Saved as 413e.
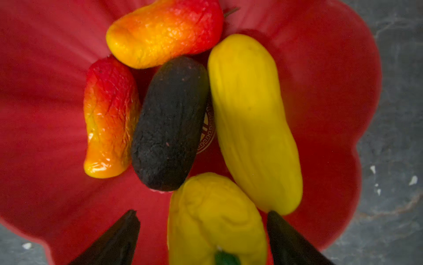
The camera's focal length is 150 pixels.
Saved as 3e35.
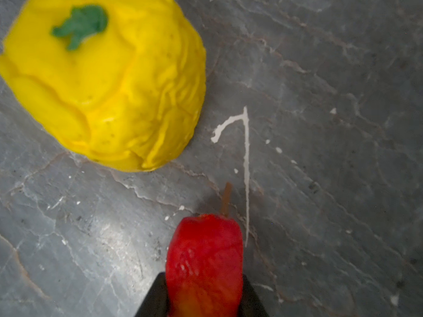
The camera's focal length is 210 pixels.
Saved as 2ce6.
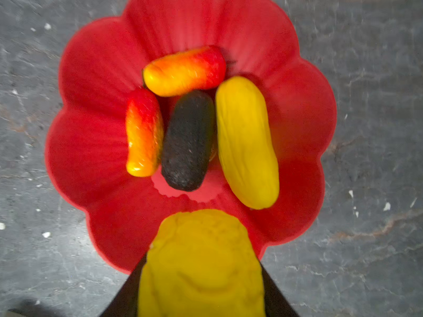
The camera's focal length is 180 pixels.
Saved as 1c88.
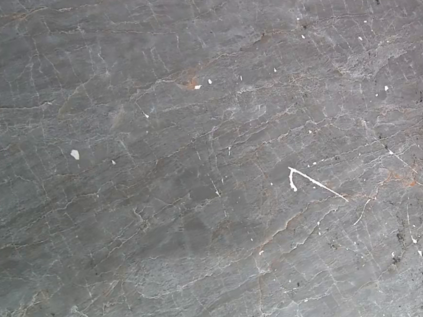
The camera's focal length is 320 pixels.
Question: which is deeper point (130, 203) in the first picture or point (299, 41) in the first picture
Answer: Looks like point (130, 203) in the first picture.

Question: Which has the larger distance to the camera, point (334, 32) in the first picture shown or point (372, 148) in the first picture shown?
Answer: Point (372, 148) in the first picture shown sits farther back.

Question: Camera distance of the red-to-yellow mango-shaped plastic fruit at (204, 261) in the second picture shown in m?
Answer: Roughly 0.074 metres.

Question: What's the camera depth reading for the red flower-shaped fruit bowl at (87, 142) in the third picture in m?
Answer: About 0.165 metres from the camera.

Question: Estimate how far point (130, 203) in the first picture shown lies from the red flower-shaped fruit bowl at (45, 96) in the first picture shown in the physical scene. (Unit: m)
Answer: It comes to 0.101 metres.

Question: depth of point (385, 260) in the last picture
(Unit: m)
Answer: Somewhere near 0.282 metres.

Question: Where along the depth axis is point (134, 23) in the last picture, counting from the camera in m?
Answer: Depth: 0.399 metres.

